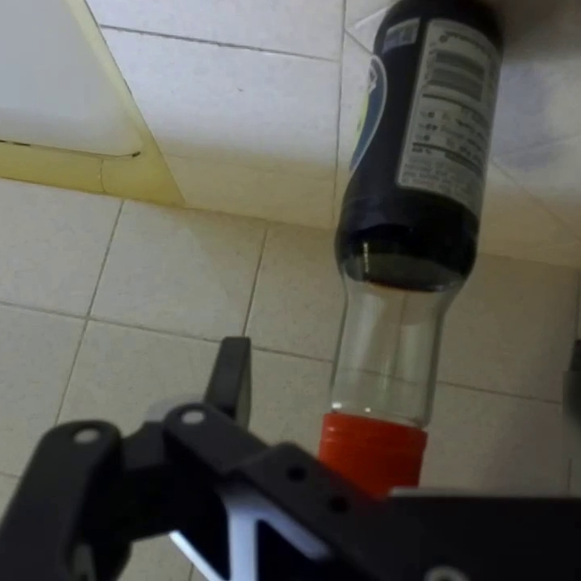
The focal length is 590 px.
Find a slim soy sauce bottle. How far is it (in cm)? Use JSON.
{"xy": [407, 231], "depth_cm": 17.5}
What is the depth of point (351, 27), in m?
0.23
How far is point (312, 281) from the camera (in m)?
0.40
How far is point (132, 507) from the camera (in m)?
0.11
